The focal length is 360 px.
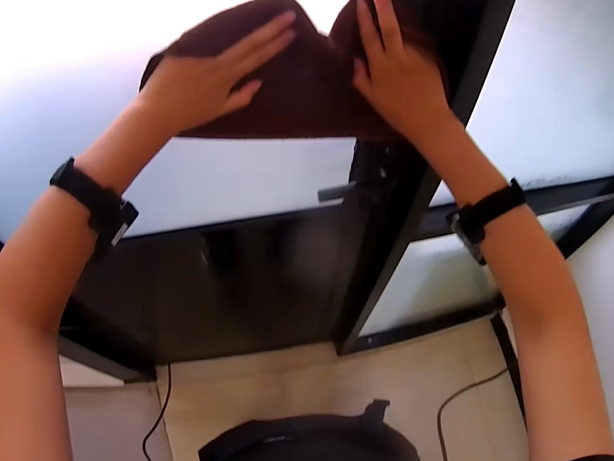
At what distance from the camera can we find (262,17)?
0.276 meters

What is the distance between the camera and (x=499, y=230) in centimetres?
28.5

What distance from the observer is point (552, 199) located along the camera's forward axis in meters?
0.648

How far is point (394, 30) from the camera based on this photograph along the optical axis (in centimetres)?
28.4

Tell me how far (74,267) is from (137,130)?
0.125 m

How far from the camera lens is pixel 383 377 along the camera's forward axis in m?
1.255

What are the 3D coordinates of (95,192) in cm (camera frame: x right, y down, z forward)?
(-16.5, -2.8, 24.4)

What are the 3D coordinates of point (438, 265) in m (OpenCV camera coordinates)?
(0.396, 0.107, 1.031)

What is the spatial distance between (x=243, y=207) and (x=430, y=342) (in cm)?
115.9

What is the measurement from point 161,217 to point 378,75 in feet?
1.240

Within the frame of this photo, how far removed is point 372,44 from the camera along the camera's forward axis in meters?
0.303

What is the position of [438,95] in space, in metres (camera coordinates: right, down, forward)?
(0.127, -0.131, 0.314)

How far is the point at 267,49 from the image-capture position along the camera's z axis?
0.303 m

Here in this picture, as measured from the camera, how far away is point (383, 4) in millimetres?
267

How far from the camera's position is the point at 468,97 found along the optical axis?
332mm
